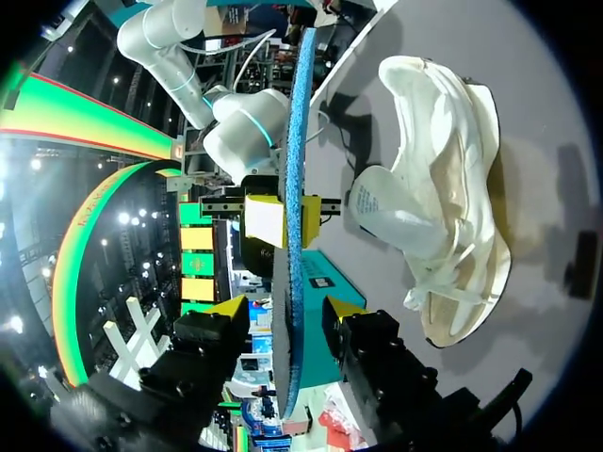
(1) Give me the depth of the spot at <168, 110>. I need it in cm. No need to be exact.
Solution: 513 cm
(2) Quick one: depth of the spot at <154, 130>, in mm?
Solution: 4398 mm
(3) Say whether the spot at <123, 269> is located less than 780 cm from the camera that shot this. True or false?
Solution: True
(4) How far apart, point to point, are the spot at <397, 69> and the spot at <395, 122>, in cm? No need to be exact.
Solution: 19 cm
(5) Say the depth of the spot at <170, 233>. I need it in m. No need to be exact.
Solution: 6.21 m
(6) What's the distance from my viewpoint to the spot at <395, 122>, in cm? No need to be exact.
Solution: 28 cm
